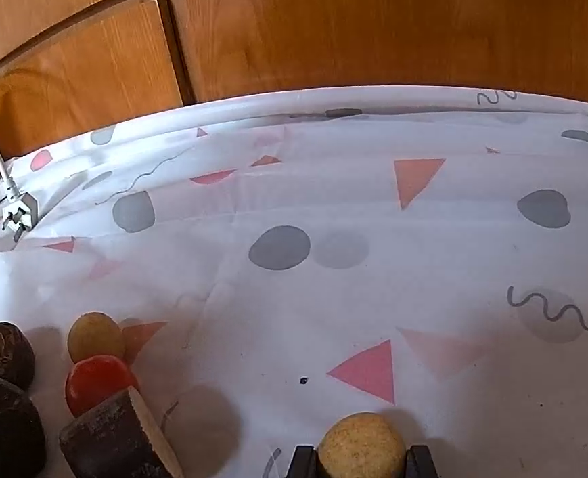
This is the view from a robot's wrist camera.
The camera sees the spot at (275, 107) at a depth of 34.9 centimeters.
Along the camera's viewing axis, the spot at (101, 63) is 36.7 centimeters out.
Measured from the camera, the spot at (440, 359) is 13.9 centimeters away.
